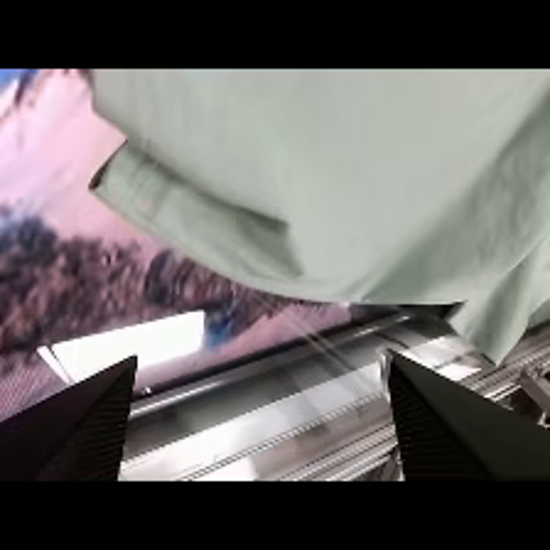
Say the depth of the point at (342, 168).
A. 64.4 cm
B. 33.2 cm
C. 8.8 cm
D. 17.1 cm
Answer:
B.
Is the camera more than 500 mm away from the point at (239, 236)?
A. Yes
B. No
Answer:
B.
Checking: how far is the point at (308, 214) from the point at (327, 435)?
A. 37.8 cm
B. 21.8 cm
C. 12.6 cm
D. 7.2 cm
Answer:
B.
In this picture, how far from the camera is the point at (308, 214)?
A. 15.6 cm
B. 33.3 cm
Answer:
B.
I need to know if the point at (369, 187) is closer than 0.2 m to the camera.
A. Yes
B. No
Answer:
B.
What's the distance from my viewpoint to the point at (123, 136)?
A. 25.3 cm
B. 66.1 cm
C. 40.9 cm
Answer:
A.
